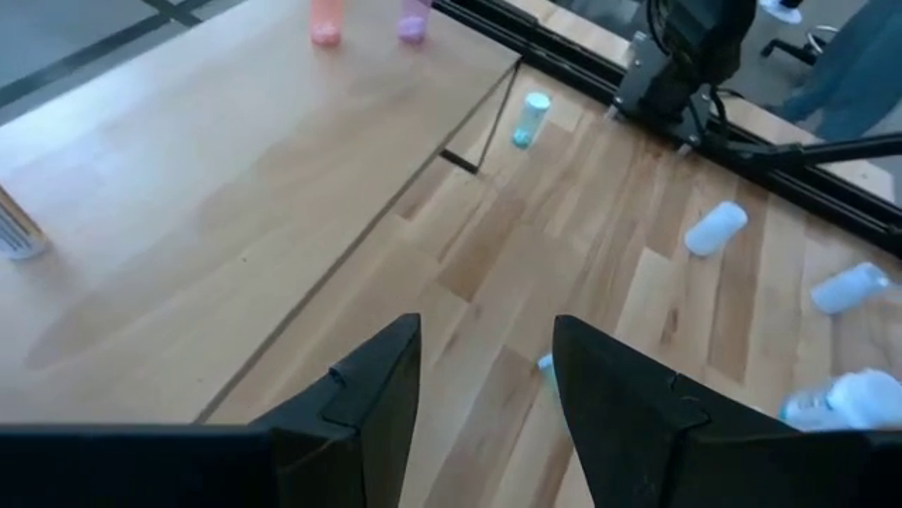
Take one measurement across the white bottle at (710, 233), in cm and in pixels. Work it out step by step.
Actual size ~ 7.0 cm
Endpoints: (691, 252), (739, 206)
Size in the image = sqrt((739 - 691)**2 + (252 - 206)**2) = 66 px
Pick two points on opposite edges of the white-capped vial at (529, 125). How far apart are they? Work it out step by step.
Actual size ~ 6.6 cm
Endpoints: (522, 147), (540, 93)
Size in the image = sqrt((540 - 522)**2 + (147 - 93)**2) = 57 px
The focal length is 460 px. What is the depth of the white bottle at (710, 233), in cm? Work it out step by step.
Depth = focal length * actual size / size in the image = 460 * 7.0 / 66 = 48.8 cm
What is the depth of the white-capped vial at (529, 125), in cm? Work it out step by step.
Depth = focal length * actual size / size in the image = 460 * 6.6 / 57 = 53.3 cm
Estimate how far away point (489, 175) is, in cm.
51.2
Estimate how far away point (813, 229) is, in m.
0.581
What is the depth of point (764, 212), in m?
0.579
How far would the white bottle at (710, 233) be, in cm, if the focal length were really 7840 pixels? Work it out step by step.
Depth = focal length * actual size / size in the image = 7840 * 7.0 / 66 = 831.5 cm
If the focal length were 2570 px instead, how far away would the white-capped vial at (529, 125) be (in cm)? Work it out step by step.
Depth = focal length * actual size / size in the image = 2570 * 6.6 / 57 = 297.6 cm
